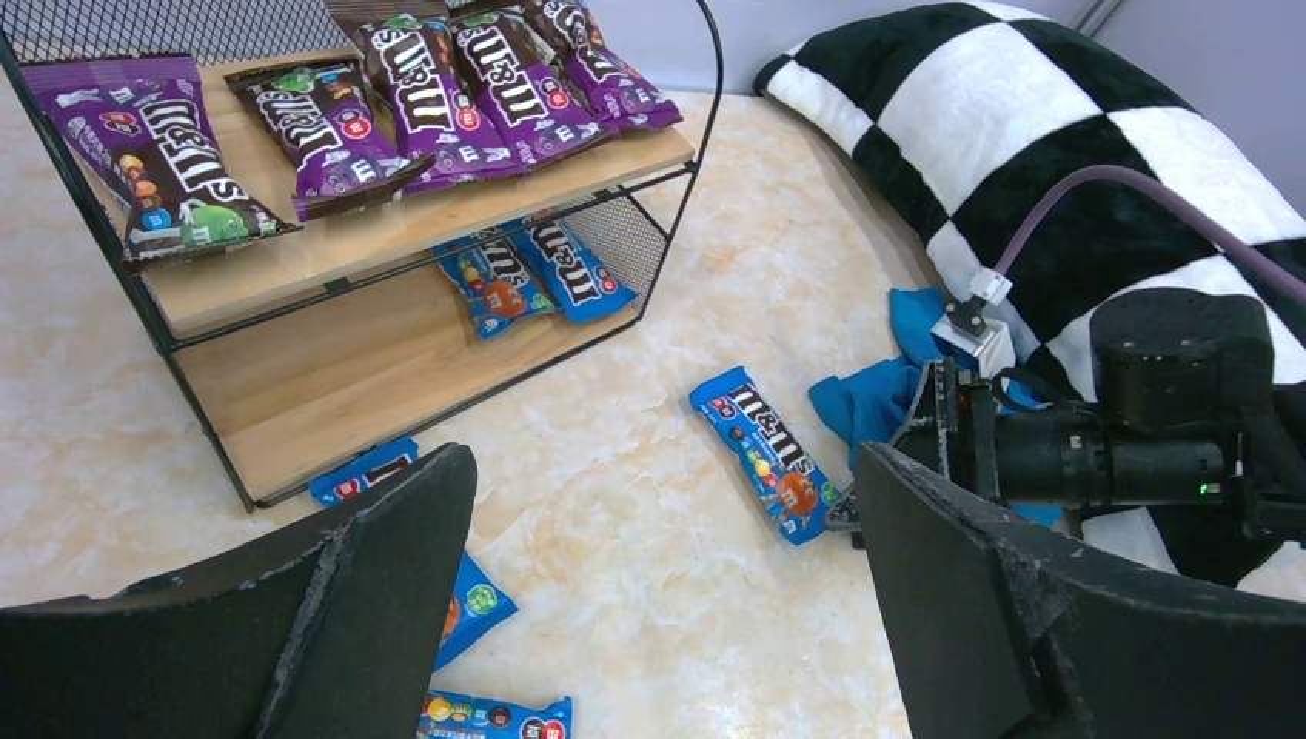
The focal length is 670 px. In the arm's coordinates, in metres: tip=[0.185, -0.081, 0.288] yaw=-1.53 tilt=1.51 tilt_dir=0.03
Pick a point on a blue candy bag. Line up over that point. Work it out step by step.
Blue candy bag: pixel (790, 484)
Where the gripper would land: (531, 695)
Error right in the image ≈ 0.160 m
Error up in the image ≈ 0.140 m
Image right, in the arm's axes = (cos(yaw), sin(yaw)) = (cos(-1.53), sin(-1.53)) = (0.041, -0.999)
Image up, in the arm's axes = (-sin(yaw), cos(yaw)) = (0.999, 0.041)
Move = error right × image right + error up × image up = 0.160 × (0.041, -0.999) + 0.140 × (0.999, 0.041) = (0.146, -0.154) m
Goal = tip + move = (0.185, -0.081) + (0.146, -0.154) = (0.331, -0.235) m
Length of the move = √(0.146² + (-0.154)²) = 0.212 m
Lined up already (within 0.02 m)? 0.212 ≥ 0.02, so no
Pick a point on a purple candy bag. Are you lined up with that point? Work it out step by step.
Purple candy bag: pixel (545, 123)
Where the gripper would land: (531, 695)
Error right in the image ≈ -0.042 m, after correcting for the viewing angle (in raw pixels, the point is right of the landing spot)
Error up in the image ≈ 0.242 m
Image right, in the arm's axes = (cos(yaw), sin(yaw)) = (cos(-1.53), sin(-1.53)) = (0.041, -0.999)
Image up, in the arm's axes = (-sin(yaw), cos(yaw)) = (0.999, 0.041)
Move = error right × image right + error up × image up = -0.042 × (0.041, -0.999) + 0.242 × (0.999, 0.041) = (0.240, 0.052) m
Goal = tip + move = (0.185, -0.081) + (0.240, 0.052) = (0.425, -0.029) m
Length of the move = √(0.240² + 0.052²) = 0.246 m
Lined up (within 0.02 m)? 0.246 ≥ 0.02, so no
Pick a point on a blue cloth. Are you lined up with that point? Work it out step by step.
Blue cloth: pixel (863, 401)
Where the gripper would land: (531, 695)
Error right in the image ≈ 0.236 m
Error up in the image ≈ 0.228 m
Image right, in the arm's axes = (cos(yaw), sin(yaw)) = (cos(-1.53), sin(-1.53)) = (0.041, -0.999)
Image up, in the arm's axes = (-sin(yaw), cos(yaw)) = (0.999, 0.041)
Move = error right × image right + error up × image up = 0.236 × (0.041, -0.999) + 0.228 × (0.999, 0.041) = (0.237, -0.226) m
Goal = tip + move = (0.185, -0.081) + (0.237, -0.226) = (0.422, -0.307) m
Length of the move = √(0.237² + (-0.226)²) = 0.327 m
Lined up (within 0.02 m)? 0.327 ≥ 0.02, so no
